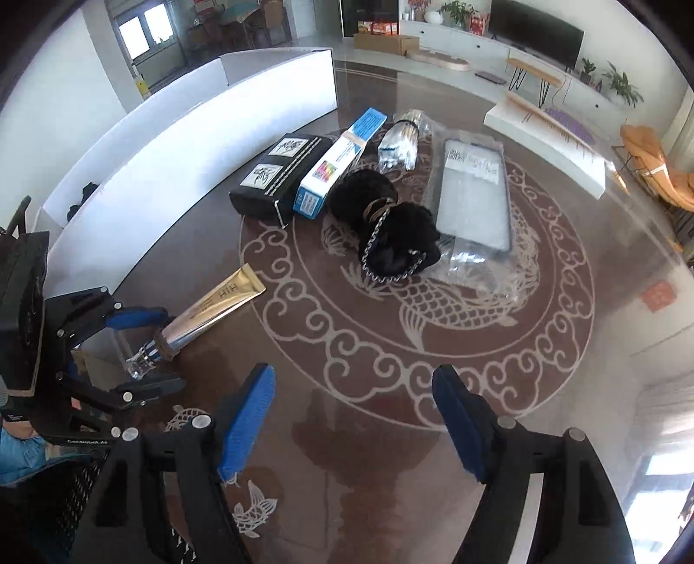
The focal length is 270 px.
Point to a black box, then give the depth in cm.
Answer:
(277, 180), 20.7 cm

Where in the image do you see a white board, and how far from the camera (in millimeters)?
[195, 143], 220 millimeters

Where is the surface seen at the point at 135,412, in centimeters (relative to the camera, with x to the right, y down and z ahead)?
(-19.1, 10.2, 16.3)

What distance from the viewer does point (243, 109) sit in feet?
0.770

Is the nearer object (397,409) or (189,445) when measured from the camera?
(189,445)

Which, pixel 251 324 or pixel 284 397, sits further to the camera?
pixel 251 324

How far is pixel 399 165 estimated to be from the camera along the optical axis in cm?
24.8

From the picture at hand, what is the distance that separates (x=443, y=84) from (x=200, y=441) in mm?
583

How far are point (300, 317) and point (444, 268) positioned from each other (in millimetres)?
117

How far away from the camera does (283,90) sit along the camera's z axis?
0.254m

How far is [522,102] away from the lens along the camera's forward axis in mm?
284

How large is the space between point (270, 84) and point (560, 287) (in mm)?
383

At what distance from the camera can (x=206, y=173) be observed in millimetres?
258

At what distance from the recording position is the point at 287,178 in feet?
0.679

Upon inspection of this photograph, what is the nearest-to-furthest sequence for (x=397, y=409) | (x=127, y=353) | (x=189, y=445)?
(x=189, y=445)
(x=397, y=409)
(x=127, y=353)

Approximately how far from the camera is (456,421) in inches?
3.39

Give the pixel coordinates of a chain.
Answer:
[369, 246]

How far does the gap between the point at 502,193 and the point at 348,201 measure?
154 millimetres

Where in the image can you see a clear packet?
(472,195)

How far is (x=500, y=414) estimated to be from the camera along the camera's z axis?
153mm

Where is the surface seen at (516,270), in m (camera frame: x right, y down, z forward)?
(0.142, -0.024, 0.197)
